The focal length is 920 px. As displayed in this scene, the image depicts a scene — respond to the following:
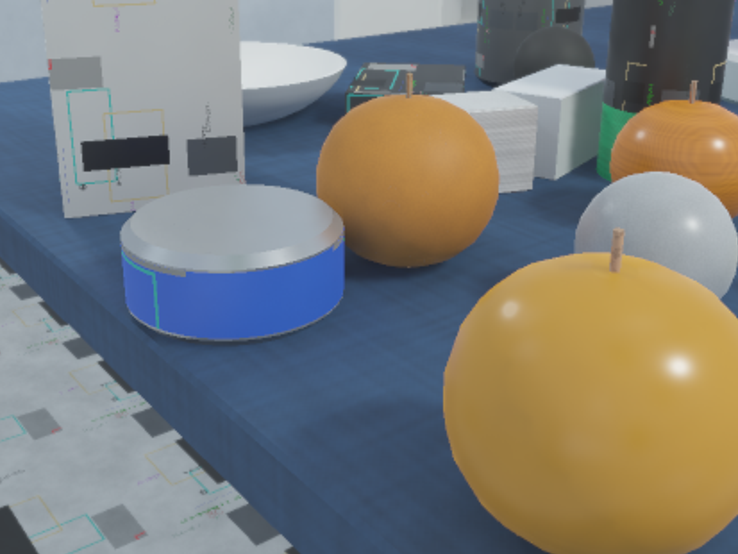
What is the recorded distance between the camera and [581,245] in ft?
1.100

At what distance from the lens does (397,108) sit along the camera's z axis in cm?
36.5

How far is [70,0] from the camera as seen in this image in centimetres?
40.3

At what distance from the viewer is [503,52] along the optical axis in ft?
2.282

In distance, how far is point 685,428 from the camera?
19.5 centimetres

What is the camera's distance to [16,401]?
1718 millimetres

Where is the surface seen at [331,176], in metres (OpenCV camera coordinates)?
(-0.015, -0.041, 0.367)

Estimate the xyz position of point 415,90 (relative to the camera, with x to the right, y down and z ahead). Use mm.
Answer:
(30, -122, 594)

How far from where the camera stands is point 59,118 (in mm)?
422

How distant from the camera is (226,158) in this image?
45.7 cm

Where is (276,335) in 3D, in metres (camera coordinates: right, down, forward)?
(-0.033, 0.020, 0.328)

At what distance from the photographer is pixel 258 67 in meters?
0.691
